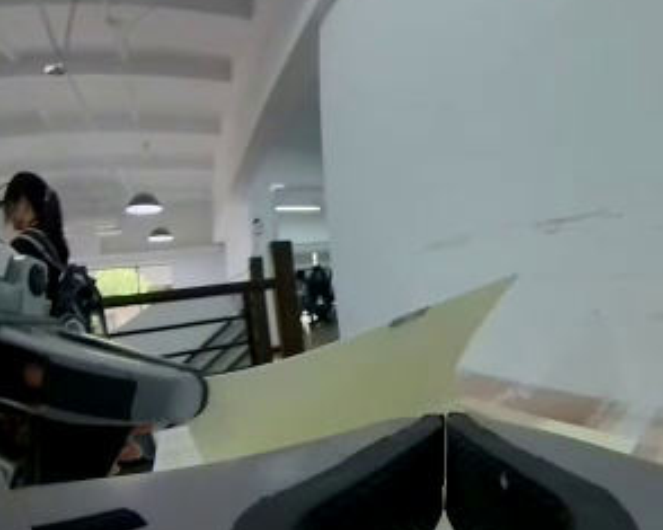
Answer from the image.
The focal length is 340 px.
What's the 3D distance point x=580, y=343 to point x=661, y=402 (cm)? Tell me briefly. Somewhere around 15 cm.
What's the 3D distance point x=260, y=7 to point x=337, y=287 (cm)? Tell me briefly. Somewhere around 271 cm.
What's the 3D distance point x=301, y=337 to point x=384, y=152 (cm)? Tell me briefly. Somewhere around 182 cm.
Depth reading at point x=580, y=343 (cm)? Answer in a sentence. It's about 42 cm away.
From the camera, how far is point x=301, y=337 (cm)? Tell me briefly. 251 cm from the camera.
